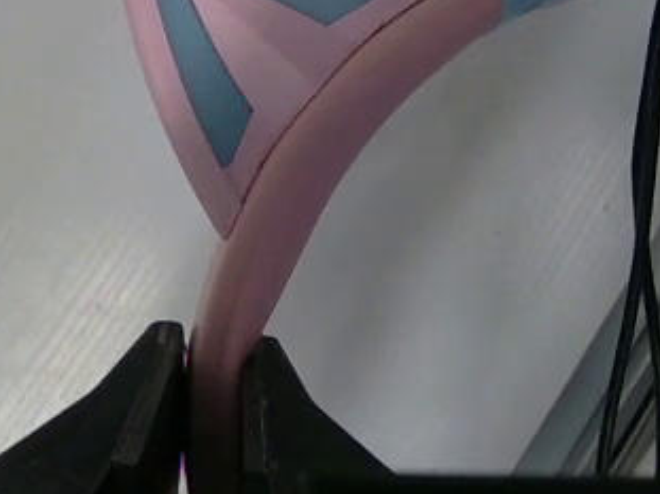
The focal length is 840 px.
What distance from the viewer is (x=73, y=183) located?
33.6 cm

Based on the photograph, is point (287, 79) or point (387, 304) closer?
point (287, 79)

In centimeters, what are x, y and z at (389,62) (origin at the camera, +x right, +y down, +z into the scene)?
(0.9, -2.9, 13.1)

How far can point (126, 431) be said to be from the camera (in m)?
0.098

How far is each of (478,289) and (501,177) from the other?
4.9 centimetres

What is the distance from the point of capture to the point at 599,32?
37.8cm

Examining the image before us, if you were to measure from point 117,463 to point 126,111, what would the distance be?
0.272 metres

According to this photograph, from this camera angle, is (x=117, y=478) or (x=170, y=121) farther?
(x=170, y=121)

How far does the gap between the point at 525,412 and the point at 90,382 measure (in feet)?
0.606

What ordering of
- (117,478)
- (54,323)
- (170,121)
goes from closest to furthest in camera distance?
(117,478) < (170,121) < (54,323)

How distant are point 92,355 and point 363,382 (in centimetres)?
11.4

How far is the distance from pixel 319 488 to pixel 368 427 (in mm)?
325

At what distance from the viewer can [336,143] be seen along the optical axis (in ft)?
0.430

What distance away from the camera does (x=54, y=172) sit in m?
0.335

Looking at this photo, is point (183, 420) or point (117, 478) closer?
point (117, 478)

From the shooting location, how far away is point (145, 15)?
0.128 meters

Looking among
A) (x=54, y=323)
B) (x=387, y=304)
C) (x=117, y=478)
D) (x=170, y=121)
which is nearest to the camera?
(x=117, y=478)

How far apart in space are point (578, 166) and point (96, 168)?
8.14 inches

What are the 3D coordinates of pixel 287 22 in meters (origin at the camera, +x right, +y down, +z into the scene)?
(-0.007, -0.036, 0.132)

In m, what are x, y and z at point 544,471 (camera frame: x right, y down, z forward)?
(0.091, 0.097, 0.368)

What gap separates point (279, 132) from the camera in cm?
13.2

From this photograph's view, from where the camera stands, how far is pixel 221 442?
0.130m

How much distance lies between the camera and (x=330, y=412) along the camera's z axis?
1.152 feet
